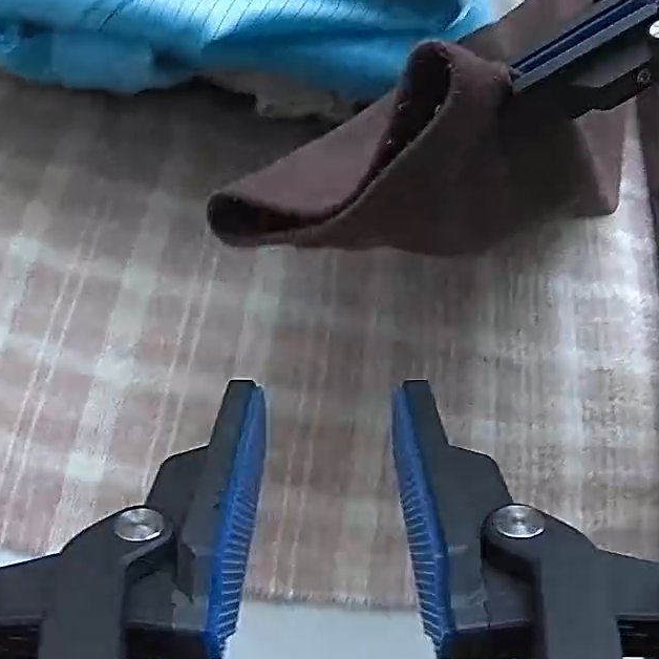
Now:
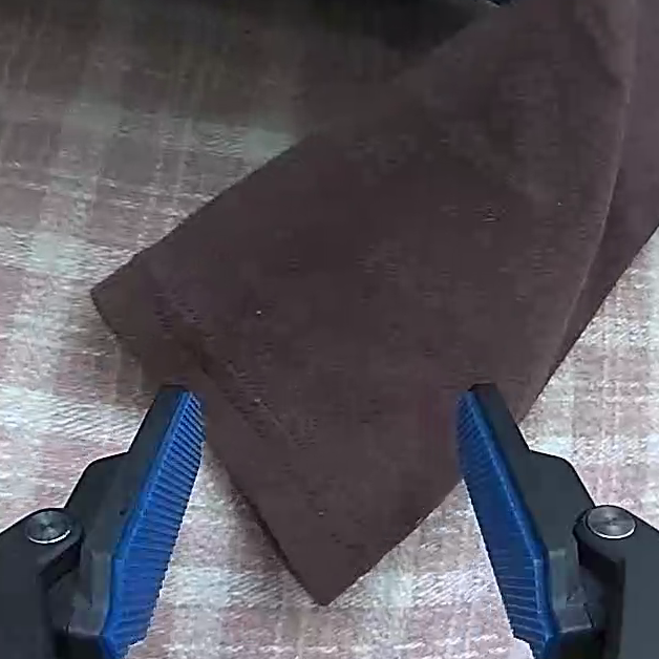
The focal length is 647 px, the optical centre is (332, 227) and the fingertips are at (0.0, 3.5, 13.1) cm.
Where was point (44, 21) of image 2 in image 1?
[134, 134]
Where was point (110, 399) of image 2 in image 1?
[172, 364]
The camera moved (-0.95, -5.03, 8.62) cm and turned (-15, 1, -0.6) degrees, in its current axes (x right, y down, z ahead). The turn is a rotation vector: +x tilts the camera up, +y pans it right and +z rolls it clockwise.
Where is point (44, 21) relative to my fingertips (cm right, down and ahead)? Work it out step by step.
Same point in image 1: (134, 134)
Lens distortion: too large to triangulate
Estimated depth: about 16.2 cm
Right of the camera: about -8.1 cm
Down from the camera: about -5.8 cm
From the fingertips = (right, down, depth) - fingertips = (-8.1, -5.8, 16.2) - (0.0, 3.5, 13.1) = (-8.1, -9.3, 3.1) cm
Between the fingers? no
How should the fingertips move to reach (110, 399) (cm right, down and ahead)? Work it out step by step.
Same point in image 1: (172, 364)
Lens distortion: noticeable, but triangulation still works here
Without the rotation = (172, 364) rotated by (15, -1, 0.6) degrees = (163, 191)
Shift in y = 191 - 399 = -208 px
Pixels from centre = 191 - 227 = -36 px
Depth = (focal length * move down - pixels from centre * move ahead) / shift = (647 * (-5.03) - (-36) * 8.62) / (-208) = (-3254.41 - (-310.32)) / (-208) = -2944.09 / (-208) = 14.2 cm
Right of the camera: about -5.2 cm
Down from the camera: about 4.0 cm
From the fingertips = (right, down, depth) - fingertips = (-5.2, 4.0, 14.2) - (0.0, 3.5, 13.1) = (-5.2, 0.5, 1.1) cm
Between the fingers? no
